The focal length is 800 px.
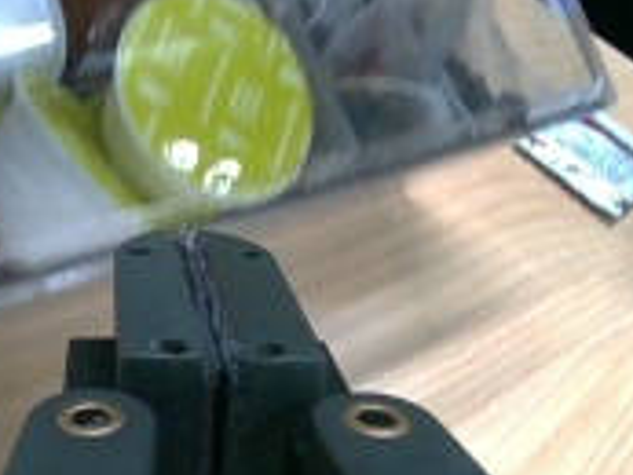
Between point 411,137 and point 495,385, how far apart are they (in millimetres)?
109

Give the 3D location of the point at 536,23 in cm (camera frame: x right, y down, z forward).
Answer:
(7.4, -7.4, 31.0)

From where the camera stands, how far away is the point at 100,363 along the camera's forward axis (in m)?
0.095

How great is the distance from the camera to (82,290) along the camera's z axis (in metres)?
0.249

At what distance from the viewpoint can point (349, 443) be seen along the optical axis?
7.5cm

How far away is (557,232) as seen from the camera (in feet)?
1.275

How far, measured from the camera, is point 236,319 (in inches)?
3.77

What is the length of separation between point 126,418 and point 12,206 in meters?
0.099

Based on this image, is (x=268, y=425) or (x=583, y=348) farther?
(x=583, y=348)

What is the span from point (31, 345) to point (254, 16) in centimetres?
11.3

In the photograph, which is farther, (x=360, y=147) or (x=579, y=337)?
(x=579, y=337)

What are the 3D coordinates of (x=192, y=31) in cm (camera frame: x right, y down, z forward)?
(-3.0, -4.9, 19.2)

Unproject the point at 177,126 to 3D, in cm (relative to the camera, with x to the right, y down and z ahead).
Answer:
(-3.2, -2.5, 18.1)

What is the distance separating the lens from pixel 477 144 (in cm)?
25.5

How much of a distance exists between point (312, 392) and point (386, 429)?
0.48 inches

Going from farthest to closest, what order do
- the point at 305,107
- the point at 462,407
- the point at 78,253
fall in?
the point at 462,407 → the point at 305,107 → the point at 78,253

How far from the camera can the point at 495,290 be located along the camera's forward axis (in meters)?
0.339

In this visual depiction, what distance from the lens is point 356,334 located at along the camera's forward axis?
11.36 inches

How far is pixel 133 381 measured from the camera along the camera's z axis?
0.084 m

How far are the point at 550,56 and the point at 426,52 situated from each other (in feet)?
0.151

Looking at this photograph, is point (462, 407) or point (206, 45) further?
point (462, 407)

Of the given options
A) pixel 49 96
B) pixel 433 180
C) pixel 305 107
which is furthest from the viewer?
pixel 433 180

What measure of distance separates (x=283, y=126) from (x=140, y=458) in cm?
14.1
